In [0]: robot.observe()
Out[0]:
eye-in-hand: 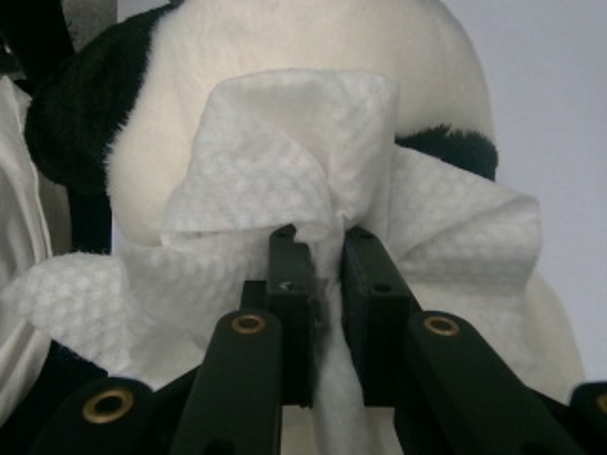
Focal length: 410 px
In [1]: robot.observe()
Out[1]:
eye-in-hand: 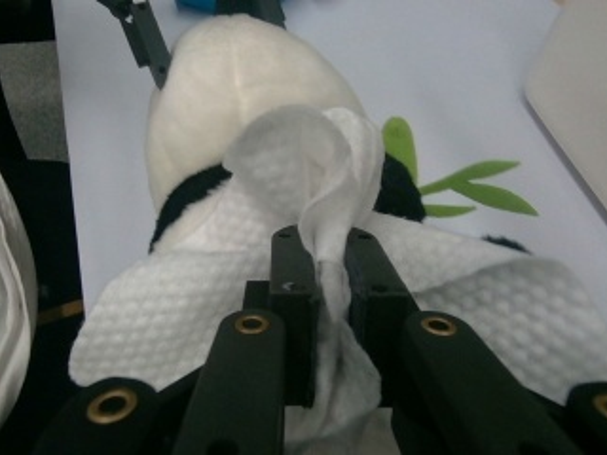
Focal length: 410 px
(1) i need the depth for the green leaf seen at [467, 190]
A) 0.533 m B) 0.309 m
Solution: B
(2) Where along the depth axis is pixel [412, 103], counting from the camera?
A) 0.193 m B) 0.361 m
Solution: B
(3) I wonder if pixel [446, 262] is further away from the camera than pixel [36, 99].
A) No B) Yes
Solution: A
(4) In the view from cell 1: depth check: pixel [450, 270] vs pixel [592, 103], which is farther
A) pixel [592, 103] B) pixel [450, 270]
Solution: A
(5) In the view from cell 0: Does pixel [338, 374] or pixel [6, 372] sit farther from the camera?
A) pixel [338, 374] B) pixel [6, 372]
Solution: B
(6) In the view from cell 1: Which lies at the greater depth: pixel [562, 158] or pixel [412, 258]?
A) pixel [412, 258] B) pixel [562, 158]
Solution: B
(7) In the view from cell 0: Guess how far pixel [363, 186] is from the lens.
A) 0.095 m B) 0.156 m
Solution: A
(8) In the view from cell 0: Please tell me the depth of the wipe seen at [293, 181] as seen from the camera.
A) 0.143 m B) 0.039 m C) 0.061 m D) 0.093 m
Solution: D
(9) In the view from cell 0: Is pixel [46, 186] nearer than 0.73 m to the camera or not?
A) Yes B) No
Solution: A
